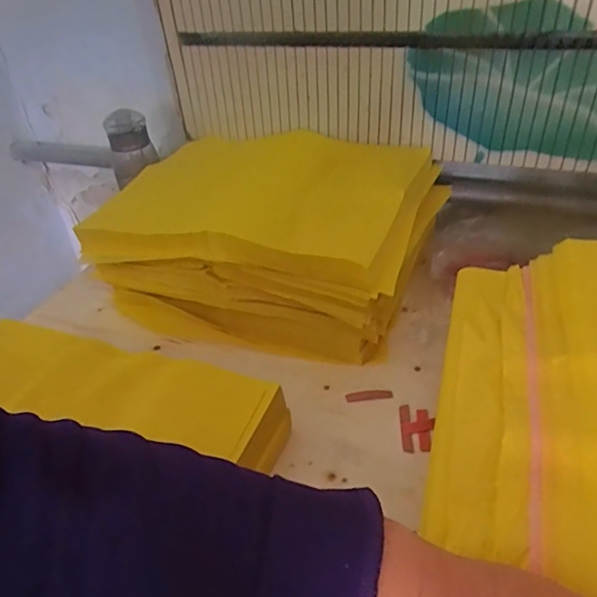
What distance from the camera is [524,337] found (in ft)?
1.18

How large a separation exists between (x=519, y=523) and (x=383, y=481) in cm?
18.4

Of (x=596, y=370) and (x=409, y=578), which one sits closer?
(x=409, y=578)

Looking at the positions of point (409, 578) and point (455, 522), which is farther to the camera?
point (455, 522)

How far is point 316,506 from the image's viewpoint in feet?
0.81

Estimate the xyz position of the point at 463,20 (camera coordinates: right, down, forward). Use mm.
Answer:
(189, -319, 579)

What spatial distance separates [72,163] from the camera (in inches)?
40.34

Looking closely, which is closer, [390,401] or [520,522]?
[520,522]

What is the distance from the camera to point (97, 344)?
21.45 inches

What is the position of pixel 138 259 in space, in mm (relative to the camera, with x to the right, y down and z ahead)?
(-187, -45, 589)

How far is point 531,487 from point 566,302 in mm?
154

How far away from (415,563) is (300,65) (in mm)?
628

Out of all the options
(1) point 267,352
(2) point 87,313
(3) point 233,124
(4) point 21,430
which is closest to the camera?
(4) point 21,430

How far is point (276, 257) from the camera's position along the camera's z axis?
19.69 inches

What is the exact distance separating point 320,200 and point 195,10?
367 millimetres

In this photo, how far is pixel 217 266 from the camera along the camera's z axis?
0.55 meters

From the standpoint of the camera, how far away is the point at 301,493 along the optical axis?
25.1 cm

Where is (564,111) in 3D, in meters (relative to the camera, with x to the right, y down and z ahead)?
(0.310, -0.219, 0.590)

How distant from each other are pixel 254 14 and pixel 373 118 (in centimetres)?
21.6

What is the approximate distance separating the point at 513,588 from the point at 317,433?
27.9 centimetres

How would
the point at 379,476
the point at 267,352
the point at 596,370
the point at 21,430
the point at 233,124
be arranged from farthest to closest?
the point at 233,124
the point at 267,352
the point at 379,476
the point at 596,370
the point at 21,430

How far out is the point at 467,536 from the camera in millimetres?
274

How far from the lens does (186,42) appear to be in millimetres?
742
